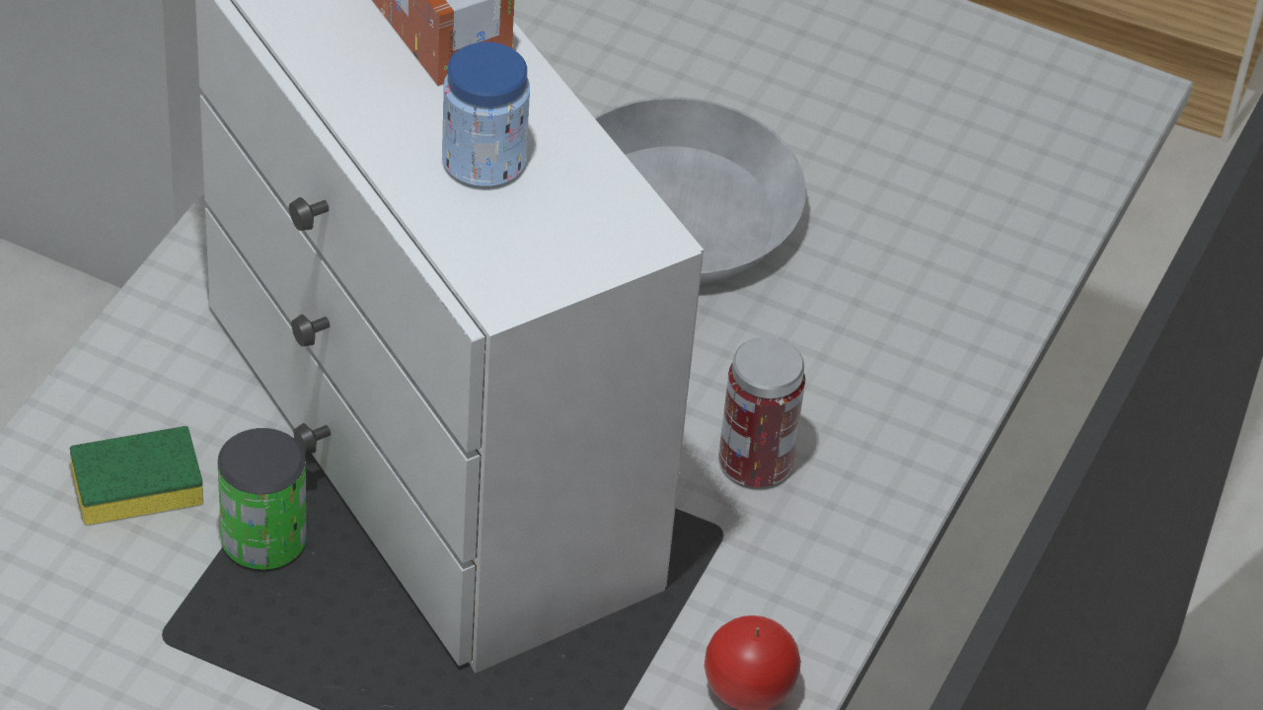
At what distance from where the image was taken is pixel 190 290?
310.9 cm

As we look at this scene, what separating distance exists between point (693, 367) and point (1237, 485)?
51.09 inches

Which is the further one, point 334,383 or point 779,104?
point 779,104

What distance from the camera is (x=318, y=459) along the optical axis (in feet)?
9.71

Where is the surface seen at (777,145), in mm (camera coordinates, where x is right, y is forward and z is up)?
(141, 3231, 203)

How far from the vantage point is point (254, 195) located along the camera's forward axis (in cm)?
285.5

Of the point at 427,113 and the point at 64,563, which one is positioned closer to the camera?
the point at 427,113

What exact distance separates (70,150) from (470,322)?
5.607ft

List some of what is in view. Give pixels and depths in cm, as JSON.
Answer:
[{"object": "jar", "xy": [762, 412], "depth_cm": 290.7}]

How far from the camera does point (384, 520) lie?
285.7 centimetres

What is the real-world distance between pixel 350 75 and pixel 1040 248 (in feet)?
2.67

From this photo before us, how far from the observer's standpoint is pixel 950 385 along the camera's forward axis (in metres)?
3.09

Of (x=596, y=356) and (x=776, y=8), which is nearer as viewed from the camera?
(x=596, y=356)

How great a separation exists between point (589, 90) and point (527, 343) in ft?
2.69

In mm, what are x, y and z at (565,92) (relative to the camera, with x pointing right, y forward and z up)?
(-53, 2704, 213)

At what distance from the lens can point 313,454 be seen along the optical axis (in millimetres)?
2967

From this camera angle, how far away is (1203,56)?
4.68m

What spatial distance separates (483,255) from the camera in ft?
8.44
